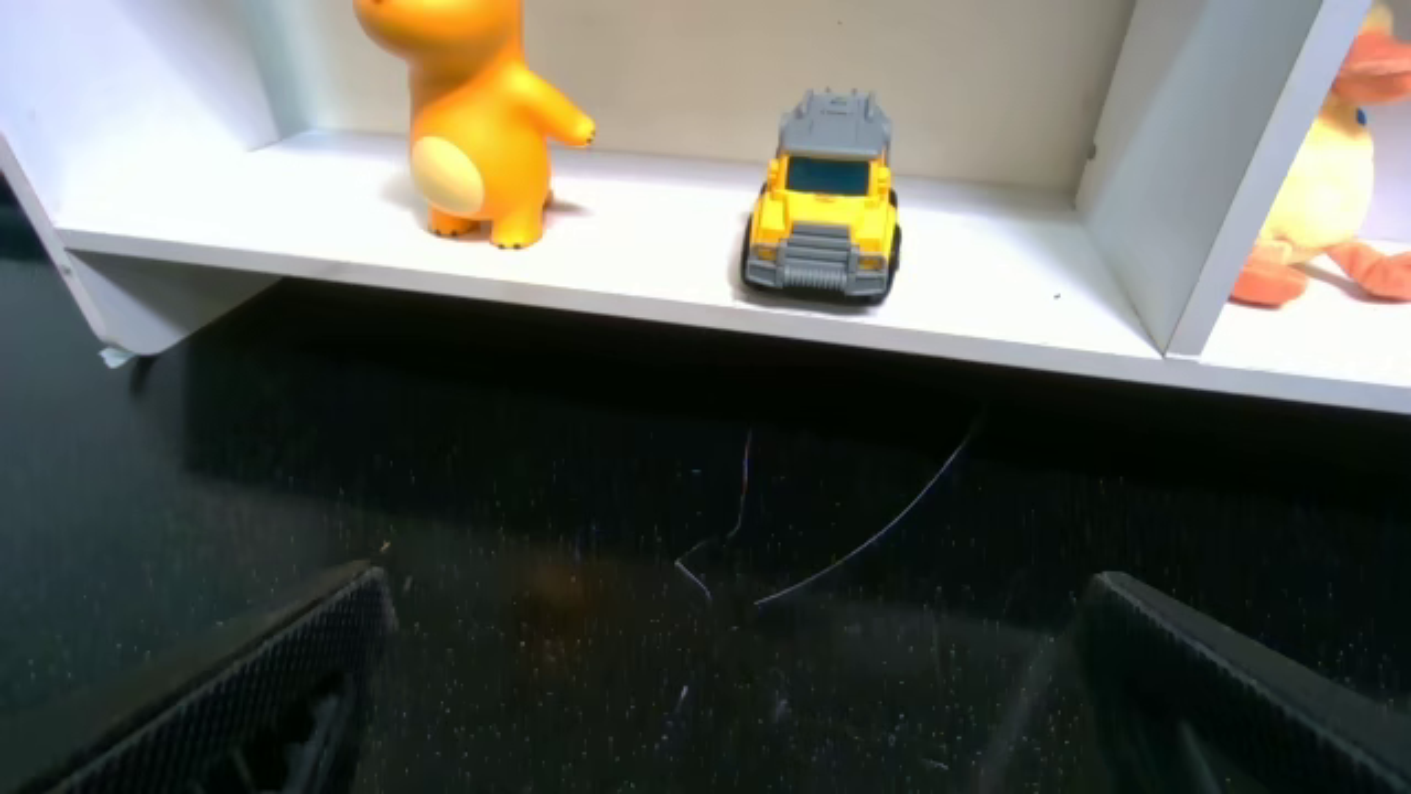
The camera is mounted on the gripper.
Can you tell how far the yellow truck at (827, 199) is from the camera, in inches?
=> The yellow truck at (827, 199) sits about 10.6 inches away.
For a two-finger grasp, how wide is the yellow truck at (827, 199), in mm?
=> Looks like 52 millimeters.
